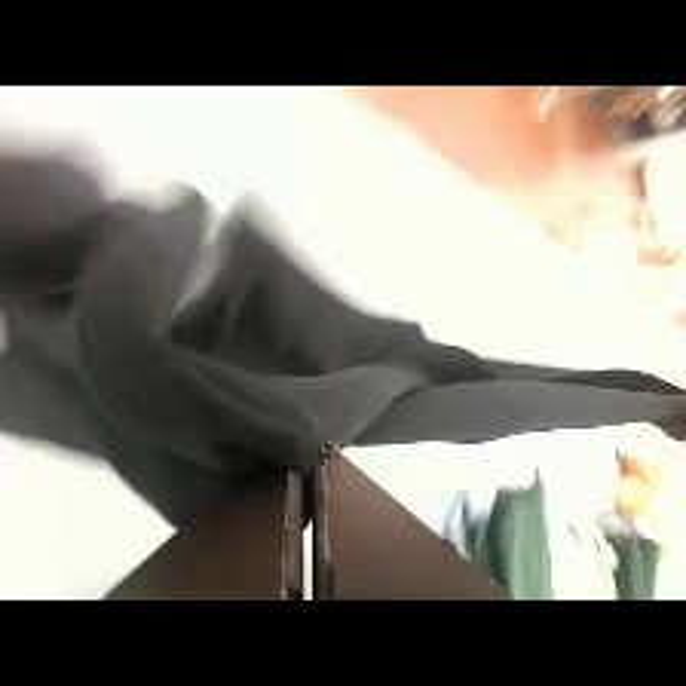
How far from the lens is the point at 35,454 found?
0.440 meters

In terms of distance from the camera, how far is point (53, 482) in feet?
1.475

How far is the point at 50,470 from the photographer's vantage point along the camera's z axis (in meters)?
0.449

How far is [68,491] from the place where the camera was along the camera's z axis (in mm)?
458

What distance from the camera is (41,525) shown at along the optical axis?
0.441 metres

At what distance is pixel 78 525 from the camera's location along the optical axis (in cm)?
46.1

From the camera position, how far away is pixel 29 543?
433mm

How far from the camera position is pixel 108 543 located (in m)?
0.477
